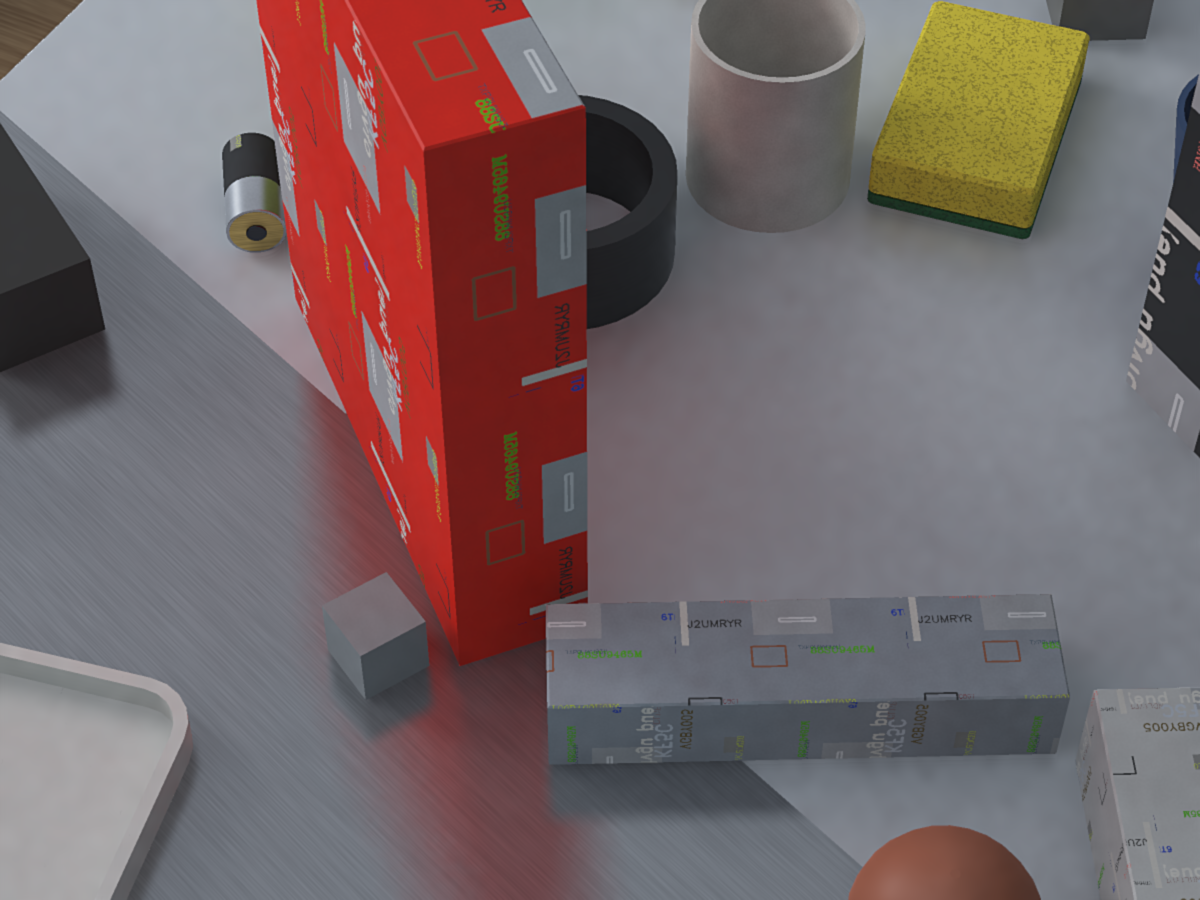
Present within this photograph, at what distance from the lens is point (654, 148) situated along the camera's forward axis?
1.071m

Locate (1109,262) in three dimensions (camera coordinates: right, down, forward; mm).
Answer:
(222, -82, 1094)

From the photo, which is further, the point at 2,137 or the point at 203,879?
the point at 2,137

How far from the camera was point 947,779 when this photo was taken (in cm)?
92.0

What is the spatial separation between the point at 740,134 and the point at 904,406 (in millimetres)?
136

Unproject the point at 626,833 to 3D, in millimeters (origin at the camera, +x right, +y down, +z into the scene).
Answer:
(10, 138, 905)

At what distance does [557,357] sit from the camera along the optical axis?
0.843 meters

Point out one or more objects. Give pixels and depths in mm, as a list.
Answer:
- battery [252, 193]: 1084 mm
- cube [376, 635]: 927 mm

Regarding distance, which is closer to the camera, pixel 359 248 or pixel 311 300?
pixel 359 248

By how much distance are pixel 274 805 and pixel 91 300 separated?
0.255 metres

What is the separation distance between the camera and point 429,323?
0.817 m

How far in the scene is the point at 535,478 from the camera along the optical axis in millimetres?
886

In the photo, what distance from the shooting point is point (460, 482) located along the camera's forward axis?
0.872m

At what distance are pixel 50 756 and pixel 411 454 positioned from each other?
17.3cm

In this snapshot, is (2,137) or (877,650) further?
(2,137)

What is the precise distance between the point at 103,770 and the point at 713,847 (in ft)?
0.737

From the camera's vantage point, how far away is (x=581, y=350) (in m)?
0.846

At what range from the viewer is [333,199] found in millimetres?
920
